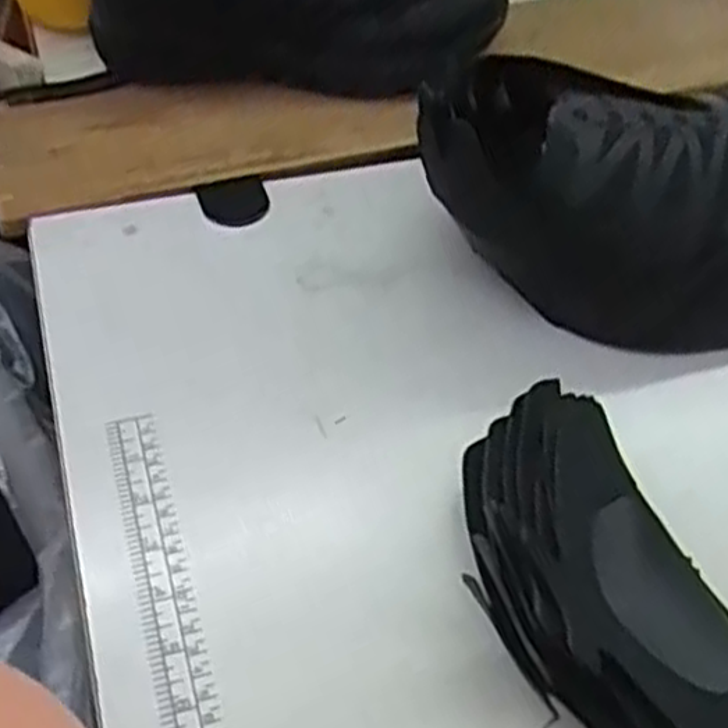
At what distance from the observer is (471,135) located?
0.479 meters

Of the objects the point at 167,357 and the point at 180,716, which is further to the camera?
the point at 167,357

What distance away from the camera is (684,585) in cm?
38.9

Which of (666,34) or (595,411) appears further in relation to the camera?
(666,34)

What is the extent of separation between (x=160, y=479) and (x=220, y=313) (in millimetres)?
150

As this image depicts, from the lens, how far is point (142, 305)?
58.3 cm

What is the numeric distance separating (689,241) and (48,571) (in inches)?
14.05

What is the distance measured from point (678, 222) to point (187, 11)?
337 mm

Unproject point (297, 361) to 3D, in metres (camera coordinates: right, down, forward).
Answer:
(-0.038, -0.001, 0.564)

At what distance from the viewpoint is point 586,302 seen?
1.674ft

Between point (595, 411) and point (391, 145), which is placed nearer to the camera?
point (595, 411)

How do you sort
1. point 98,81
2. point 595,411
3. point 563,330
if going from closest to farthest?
point 595,411
point 563,330
point 98,81

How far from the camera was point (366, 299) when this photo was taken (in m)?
0.556

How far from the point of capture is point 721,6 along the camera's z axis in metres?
0.724

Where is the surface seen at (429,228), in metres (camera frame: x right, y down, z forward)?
(0.036, -0.073, 0.552)

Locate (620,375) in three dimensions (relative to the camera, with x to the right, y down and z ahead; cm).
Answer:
(12.8, 0.6, 50.2)

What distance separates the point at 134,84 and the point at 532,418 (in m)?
0.370

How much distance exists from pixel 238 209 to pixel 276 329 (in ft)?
0.238

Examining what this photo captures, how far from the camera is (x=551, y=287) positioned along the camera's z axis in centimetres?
50.7

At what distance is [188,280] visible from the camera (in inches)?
22.72

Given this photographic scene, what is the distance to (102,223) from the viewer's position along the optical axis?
0.559 meters

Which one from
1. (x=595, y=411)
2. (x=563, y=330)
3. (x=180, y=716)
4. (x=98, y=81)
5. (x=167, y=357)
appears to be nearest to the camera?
(x=180, y=716)

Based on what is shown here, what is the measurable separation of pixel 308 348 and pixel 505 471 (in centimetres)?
16.8
